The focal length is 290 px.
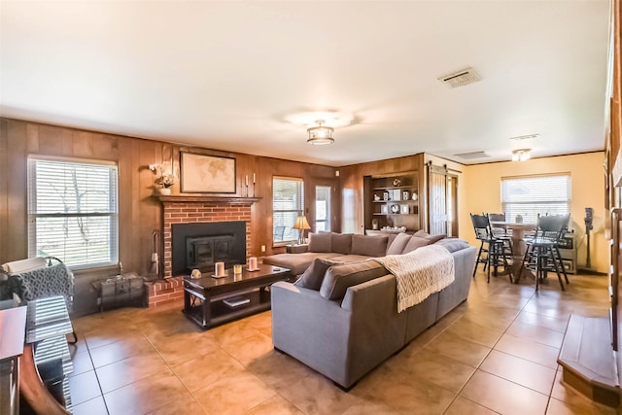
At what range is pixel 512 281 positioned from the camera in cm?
490

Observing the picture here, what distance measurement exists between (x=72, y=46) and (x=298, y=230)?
4941 millimetres

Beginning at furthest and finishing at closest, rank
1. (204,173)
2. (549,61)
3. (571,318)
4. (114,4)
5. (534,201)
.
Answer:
(534,201) > (204,173) > (571,318) > (549,61) > (114,4)

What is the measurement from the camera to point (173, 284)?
13.4ft

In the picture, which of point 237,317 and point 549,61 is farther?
point 237,317

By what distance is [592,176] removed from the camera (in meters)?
5.44

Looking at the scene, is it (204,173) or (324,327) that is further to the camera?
(204,173)

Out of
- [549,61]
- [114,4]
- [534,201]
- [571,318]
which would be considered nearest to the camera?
[114,4]

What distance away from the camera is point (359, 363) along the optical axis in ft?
6.86

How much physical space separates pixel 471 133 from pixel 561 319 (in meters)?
2.53

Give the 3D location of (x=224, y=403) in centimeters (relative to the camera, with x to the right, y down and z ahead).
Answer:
(-58, 131, 192)

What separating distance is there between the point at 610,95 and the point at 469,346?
233 cm

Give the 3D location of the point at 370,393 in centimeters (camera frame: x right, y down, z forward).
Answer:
(42, 130, 201)

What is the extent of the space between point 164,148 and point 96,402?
3.42 meters

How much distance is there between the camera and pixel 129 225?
4.04 metres

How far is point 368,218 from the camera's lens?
6.85m

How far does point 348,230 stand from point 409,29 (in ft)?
18.7

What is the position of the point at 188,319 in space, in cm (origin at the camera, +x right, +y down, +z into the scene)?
(-144, 131, 337)

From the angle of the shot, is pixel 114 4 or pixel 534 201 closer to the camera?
pixel 114 4

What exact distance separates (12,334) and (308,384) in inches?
68.5

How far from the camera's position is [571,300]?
3.87m

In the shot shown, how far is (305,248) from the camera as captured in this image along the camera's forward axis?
5.41 m

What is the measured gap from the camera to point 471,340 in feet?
9.12
